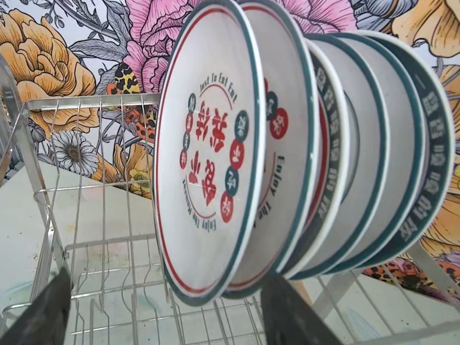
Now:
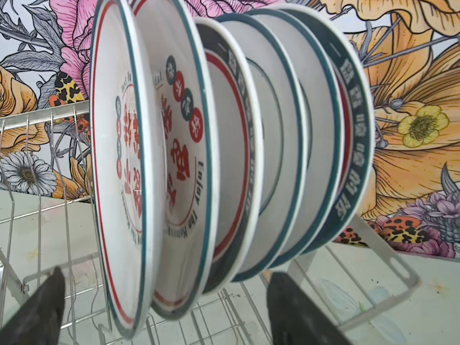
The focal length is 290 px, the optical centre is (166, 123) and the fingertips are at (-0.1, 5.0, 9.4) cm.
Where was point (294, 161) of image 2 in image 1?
[371, 178]
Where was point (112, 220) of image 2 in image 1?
[171, 205]
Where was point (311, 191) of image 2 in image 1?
[384, 207]
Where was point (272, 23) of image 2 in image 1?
[360, 48]
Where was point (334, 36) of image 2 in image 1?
[421, 69]
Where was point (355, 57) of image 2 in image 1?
[441, 91]
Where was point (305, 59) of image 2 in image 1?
[391, 86]
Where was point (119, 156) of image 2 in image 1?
[185, 148]
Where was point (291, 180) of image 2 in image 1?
[366, 193]
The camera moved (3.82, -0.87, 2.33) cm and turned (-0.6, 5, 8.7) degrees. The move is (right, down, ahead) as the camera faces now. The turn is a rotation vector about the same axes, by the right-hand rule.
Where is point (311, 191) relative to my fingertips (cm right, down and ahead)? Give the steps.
In image 1: (384, 207)
Lens distortion: small
Corrected for the turn = (384, 207) rotated by (0.6, -5, -8.7) degrees = (355, 169)
Disparity in x = 355 - 311 = 44 px
Pixels from centre = 355 - 166 = 189 px
Depth = (focal length * move right - pixels from centre * move ahead) / disparity = (290 * 3.82 - 189 * 2.33) / 44 = (1107.8 - 440.37) / 44 = 667.43 / 44 = 15.2 cm
Right of the camera ≈ 7.6 cm
Down from the camera ≈ 3.3 cm
From the fingertips = (right, down, depth) - fingertips = (7.6, 3.3, 15.2) - (-0.1, 5.0, 9.4) = (7.7, -1.7, 5.8) cm
If I closed now, would that point be between the fingertips? no
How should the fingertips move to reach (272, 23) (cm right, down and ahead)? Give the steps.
In image 1: (360, 48)
Lens distortion: small
Corrected for the turn = (360, 48) rotated by (0.6, -5, -8.7) degrees = (313, 23)
Disparity in x = 313 - 272 = 41 px
Pixels from centre = 313 - 166 = 147 px
Depth = (focal length * move right - pixels from centre * move ahead) / disparity = (290 * 3.82 - 147 * 2.33) / 41 = (1107.8 - 342.51) / 41 = 765.29 / 41 = 18.7 cm
Right of the camera ≈ 6.8 cm
Down from the camera ≈ -6.0 cm
From the fingertips = (right, down, depth) - fingertips = (6.8, -6.0, 18.7) - (-0.1, 5.0, 9.4) = (6.9, -11.0, 9.3) cm
If I closed now, would that point be between the fingertips? no
